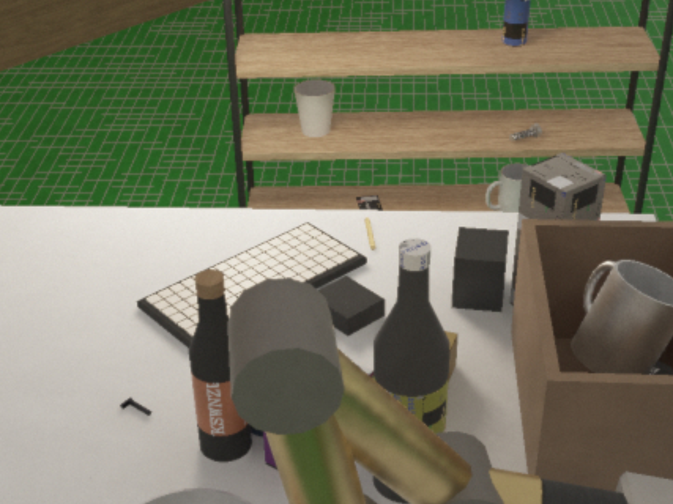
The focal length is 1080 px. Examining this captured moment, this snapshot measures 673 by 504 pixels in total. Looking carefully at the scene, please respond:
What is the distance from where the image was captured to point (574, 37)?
2.387 metres

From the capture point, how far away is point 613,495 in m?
0.953

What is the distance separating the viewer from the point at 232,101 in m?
2.310

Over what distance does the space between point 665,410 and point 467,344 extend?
35.1 centimetres

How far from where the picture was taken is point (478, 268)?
139.6 cm

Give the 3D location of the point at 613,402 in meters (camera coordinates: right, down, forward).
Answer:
(0.270, 0.147, 1.057)

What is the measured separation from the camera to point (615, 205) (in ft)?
8.384

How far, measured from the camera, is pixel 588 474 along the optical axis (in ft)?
3.648

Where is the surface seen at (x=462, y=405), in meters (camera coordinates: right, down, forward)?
(0.148, 0.182, 1.273)

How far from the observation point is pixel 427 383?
1.054 meters

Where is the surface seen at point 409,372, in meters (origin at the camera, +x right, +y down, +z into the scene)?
(0.070, 0.117, 1.043)

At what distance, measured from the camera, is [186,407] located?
4.187ft

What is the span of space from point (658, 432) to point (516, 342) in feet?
0.916

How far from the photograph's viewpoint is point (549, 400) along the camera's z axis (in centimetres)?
106.1
